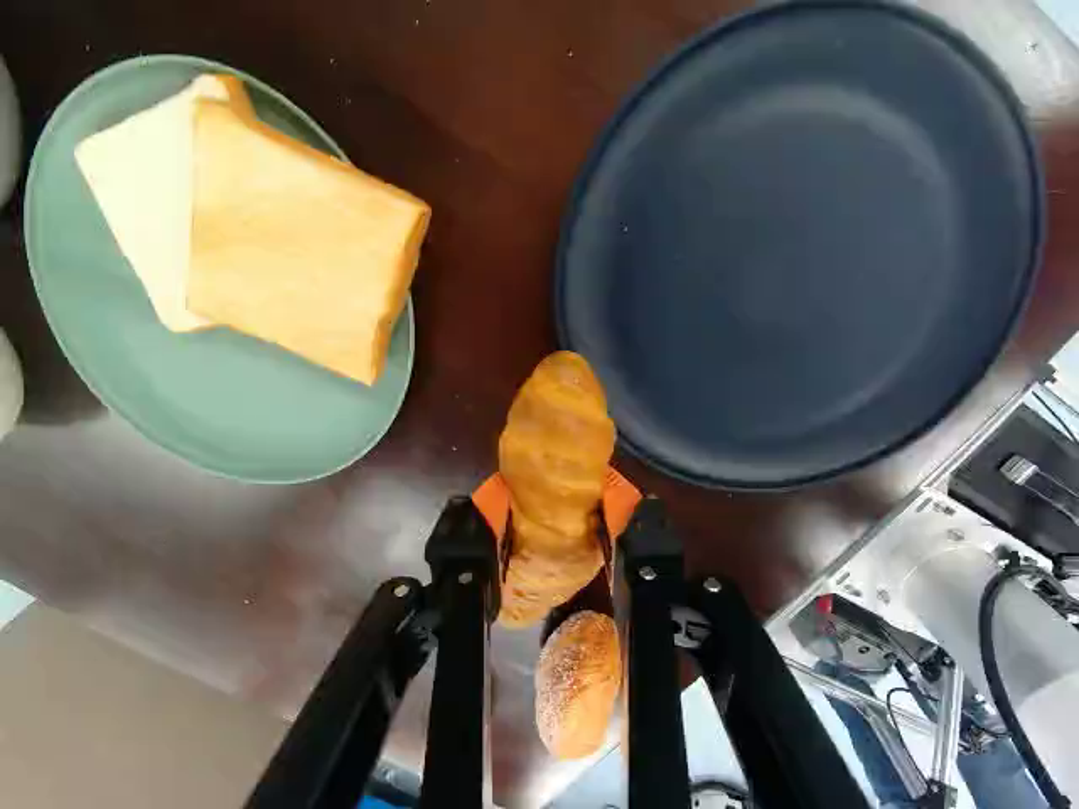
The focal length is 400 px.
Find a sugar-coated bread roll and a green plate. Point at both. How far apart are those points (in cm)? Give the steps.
Sugar-coated bread roll: pixel (579, 673), depth: about 30.1 cm
Green plate: pixel (226, 400), depth: about 28.5 cm
Difference in the image plane: about 32.5 cm
Depth difference = 30.1 - 28.5 = 1.6 cm
Straight-line distance = sqrt(difference in the image plane^2 + depth difference^2) = sqrt(32.5^2 + 1.6^2) = 32.5 cm
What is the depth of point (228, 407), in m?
0.29
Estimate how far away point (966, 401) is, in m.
0.25
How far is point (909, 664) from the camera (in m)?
0.72
